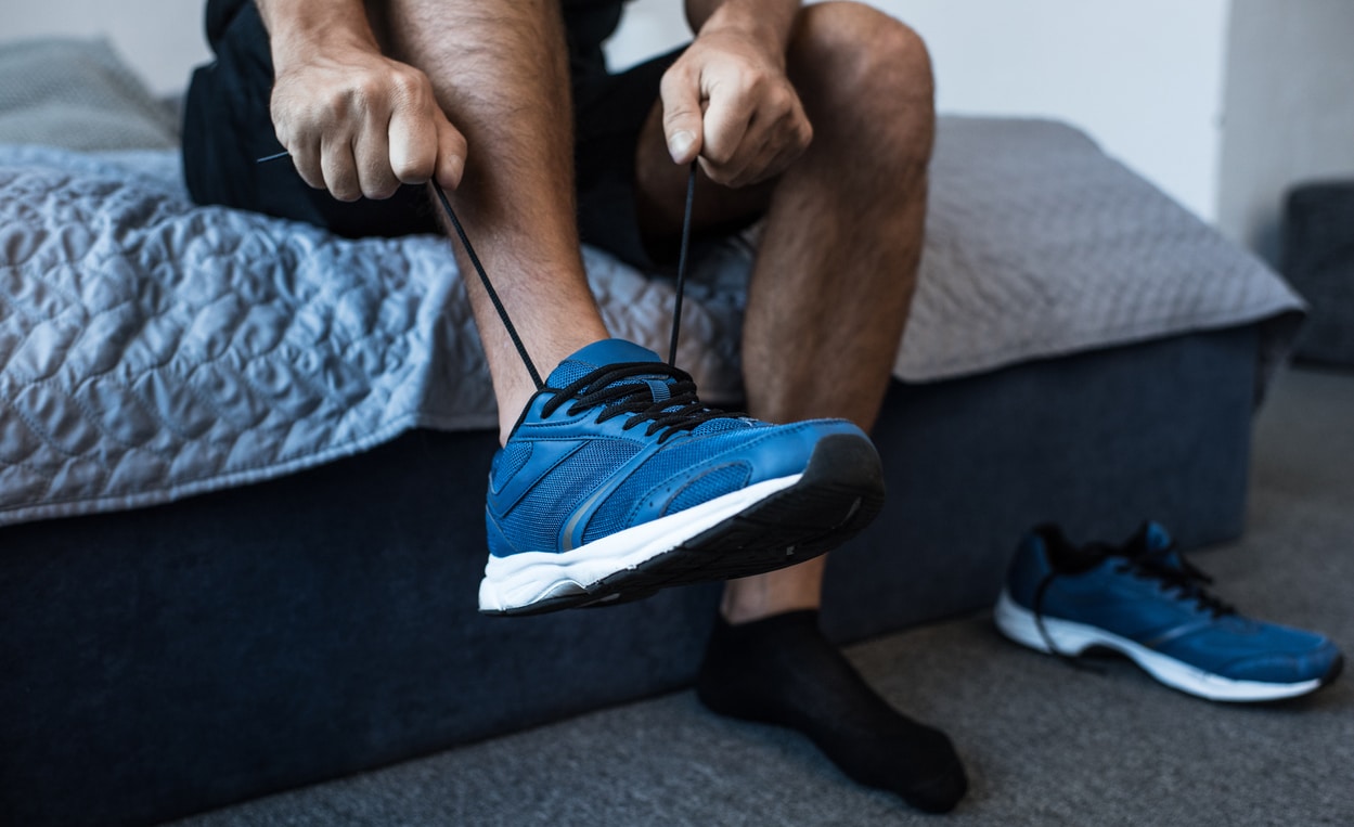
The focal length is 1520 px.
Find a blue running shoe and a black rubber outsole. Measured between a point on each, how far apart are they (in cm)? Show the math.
Blue running shoe: at (658, 488), depth ~ 89.6 cm
Black rubber outsole: at (756, 532), depth ~ 85.6 cm
Difference in the image plane ~ 6.0 cm
Depth difference = 89.6 - 85.6 = 4.0 cm
Straight-line distance = sqrt(difference in the image plane**2 + depth difference**2) = sqrt(6.0**2 + 4.0**2) = 7.2 cm
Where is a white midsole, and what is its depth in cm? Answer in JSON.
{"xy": [1140, 654], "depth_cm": 136.5}
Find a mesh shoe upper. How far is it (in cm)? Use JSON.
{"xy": [627, 451], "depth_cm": 92.8}
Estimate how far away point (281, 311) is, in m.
1.196
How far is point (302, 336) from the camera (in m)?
1.189
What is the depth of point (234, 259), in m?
1.207
